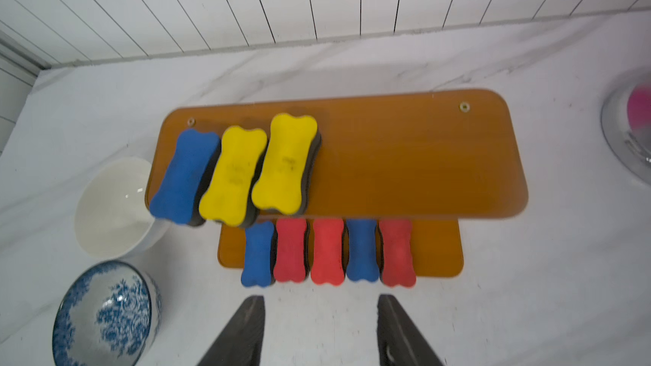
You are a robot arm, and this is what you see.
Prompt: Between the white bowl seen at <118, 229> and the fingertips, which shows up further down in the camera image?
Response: the fingertips

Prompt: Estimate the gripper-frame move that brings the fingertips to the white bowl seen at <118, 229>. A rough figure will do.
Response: 11 inches to the left / 6 inches down / 9 inches forward

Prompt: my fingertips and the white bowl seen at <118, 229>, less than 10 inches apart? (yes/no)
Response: no

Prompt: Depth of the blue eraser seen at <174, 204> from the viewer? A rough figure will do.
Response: 8 inches

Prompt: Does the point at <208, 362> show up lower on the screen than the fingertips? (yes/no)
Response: yes

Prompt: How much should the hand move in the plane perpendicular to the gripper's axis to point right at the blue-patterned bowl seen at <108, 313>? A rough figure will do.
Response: 11 inches to the left / 8 inches down

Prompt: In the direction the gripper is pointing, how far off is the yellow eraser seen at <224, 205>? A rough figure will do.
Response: 4 inches

